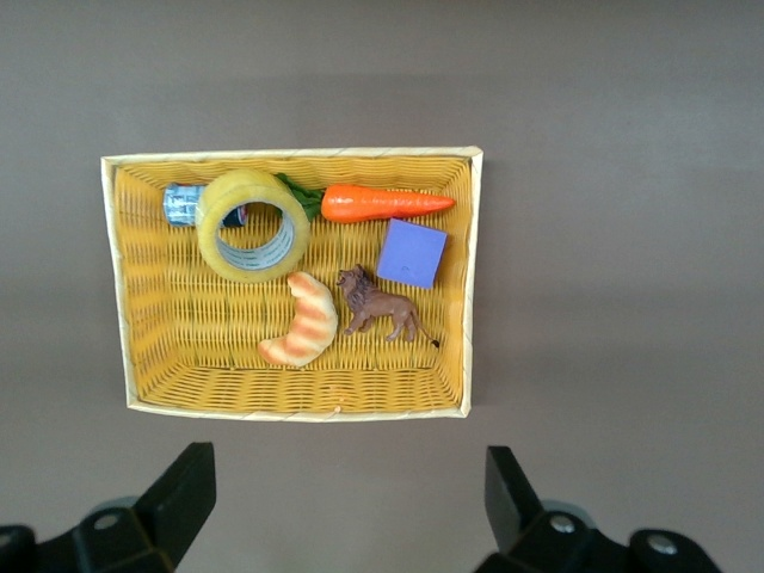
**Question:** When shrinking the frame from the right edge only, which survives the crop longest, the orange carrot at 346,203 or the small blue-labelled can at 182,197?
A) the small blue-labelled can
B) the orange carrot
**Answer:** A

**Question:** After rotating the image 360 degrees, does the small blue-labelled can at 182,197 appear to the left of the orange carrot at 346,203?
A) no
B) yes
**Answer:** B

